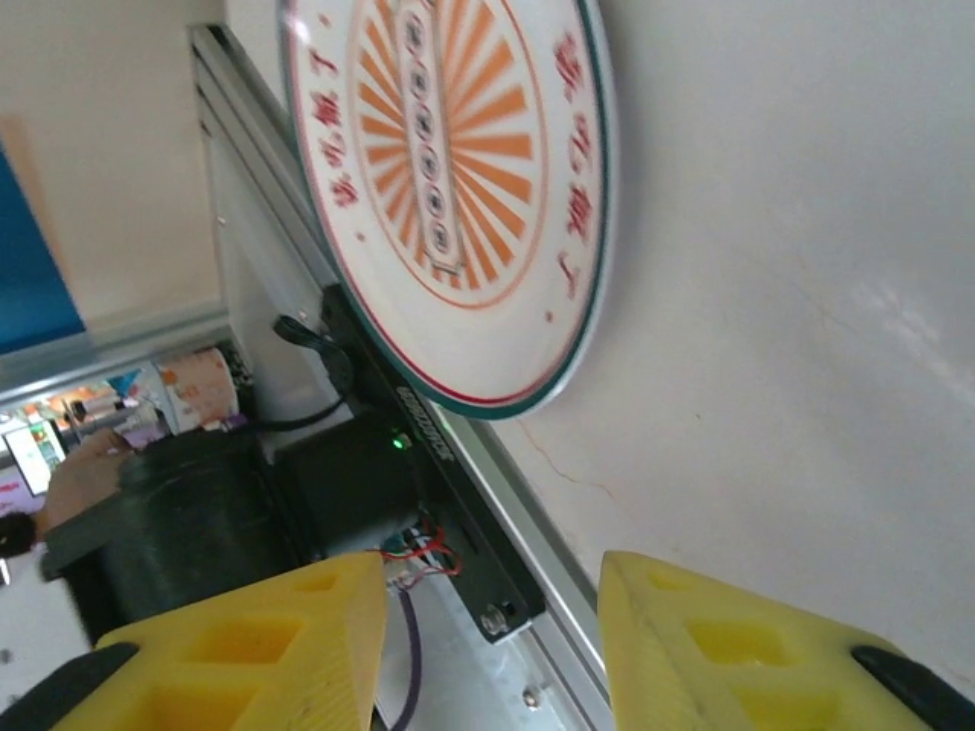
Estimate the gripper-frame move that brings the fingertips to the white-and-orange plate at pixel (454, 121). 1.1 cm left, then 5.7 cm up, then 12.3 cm forward.
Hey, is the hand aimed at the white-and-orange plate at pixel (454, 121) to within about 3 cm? No.
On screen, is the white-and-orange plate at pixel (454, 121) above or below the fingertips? Above.
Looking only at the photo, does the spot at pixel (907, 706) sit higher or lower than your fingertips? Lower.
